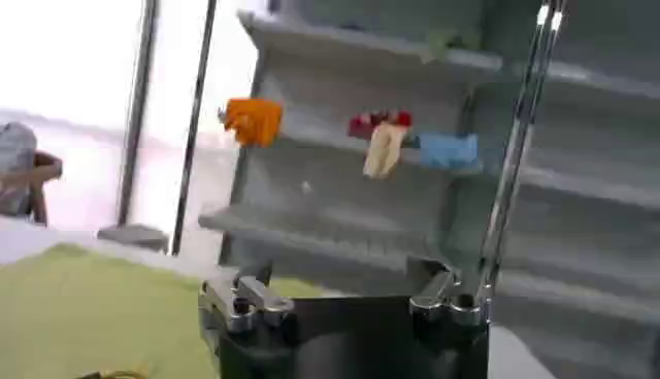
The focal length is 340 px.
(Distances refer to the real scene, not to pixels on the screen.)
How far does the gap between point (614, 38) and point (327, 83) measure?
929 mm

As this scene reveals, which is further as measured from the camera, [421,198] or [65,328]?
[421,198]

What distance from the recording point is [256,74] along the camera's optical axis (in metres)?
1.350

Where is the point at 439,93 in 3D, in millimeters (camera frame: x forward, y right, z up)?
(1244, 386, 376)

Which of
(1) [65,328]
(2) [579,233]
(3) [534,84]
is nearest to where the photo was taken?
(1) [65,328]

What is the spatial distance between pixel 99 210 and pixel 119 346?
188.7cm

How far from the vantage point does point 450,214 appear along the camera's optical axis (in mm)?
1234

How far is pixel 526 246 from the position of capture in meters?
1.243

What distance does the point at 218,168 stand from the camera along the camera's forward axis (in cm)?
132.9

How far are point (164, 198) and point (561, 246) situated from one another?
1774mm

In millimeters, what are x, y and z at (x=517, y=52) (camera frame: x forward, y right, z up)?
(1167, 631, 497)

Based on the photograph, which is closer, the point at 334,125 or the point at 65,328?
the point at 65,328

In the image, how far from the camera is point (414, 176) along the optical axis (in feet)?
4.120

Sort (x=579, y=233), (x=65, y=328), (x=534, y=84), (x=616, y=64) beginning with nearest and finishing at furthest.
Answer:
(x=65, y=328) < (x=534, y=84) < (x=616, y=64) < (x=579, y=233)

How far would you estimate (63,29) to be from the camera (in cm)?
167.0

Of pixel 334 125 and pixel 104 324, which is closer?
pixel 104 324

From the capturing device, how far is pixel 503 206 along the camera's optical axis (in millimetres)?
1017

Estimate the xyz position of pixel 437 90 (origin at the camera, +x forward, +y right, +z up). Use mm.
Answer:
(1243, 378, 387)

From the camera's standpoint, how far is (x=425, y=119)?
4.128ft

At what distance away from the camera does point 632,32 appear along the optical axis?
1.035 metres

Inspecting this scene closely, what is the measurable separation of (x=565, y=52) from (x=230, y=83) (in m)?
1.170

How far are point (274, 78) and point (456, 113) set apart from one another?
2.293 feet

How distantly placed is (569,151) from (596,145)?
0.297 ft
